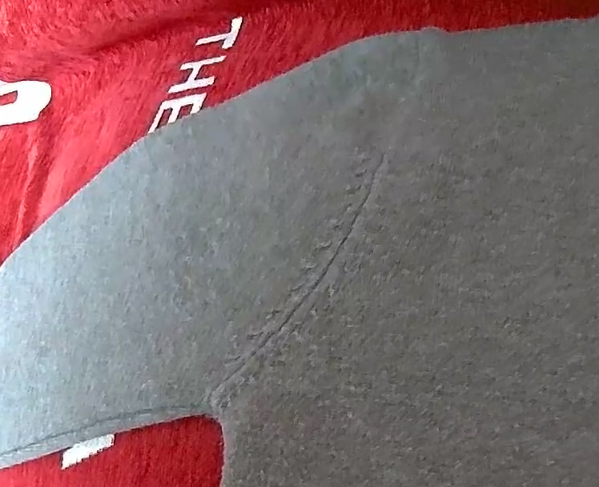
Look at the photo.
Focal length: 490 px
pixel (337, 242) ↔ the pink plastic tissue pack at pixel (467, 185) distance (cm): Not in frame
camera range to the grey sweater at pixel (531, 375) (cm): 13
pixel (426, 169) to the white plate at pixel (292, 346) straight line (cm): Not visible
